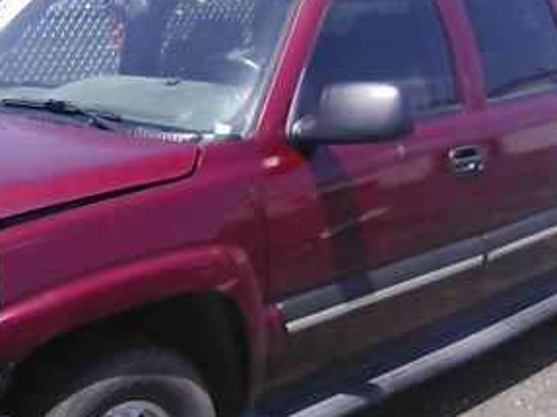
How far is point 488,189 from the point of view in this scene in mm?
4593

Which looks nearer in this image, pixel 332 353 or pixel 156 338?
pixel 156 338

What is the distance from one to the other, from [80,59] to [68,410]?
1.65 m

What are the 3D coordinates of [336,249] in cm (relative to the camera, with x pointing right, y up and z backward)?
(20, -14, -384)

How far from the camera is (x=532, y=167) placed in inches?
193

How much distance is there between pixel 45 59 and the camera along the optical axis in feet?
13.9

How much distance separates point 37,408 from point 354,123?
137cm

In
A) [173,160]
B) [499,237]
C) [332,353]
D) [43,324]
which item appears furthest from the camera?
[499,237]

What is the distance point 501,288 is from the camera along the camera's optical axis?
4.98 metres

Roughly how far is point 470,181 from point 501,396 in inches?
51.1

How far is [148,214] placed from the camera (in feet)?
10.3

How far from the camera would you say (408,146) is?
4.14 metres

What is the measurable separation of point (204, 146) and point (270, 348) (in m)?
0.72

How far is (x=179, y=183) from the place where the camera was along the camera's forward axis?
3293 mm

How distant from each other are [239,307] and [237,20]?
43.3 inches

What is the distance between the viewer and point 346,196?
3839 mm

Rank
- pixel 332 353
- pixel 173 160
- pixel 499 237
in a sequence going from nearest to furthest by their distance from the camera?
pixel 173 160 → pixel 332 353 → pixel 499 237

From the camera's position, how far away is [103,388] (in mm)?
3064

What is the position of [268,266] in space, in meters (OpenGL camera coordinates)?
(-0.03, -0.19, -3.57)

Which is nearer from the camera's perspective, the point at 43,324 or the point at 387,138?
the point at 43,324

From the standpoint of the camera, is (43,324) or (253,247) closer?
(43,324)

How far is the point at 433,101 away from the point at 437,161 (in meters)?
0.26

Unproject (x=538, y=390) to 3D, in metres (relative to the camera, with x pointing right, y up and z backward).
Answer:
(1.23, -0.87, -5.37)
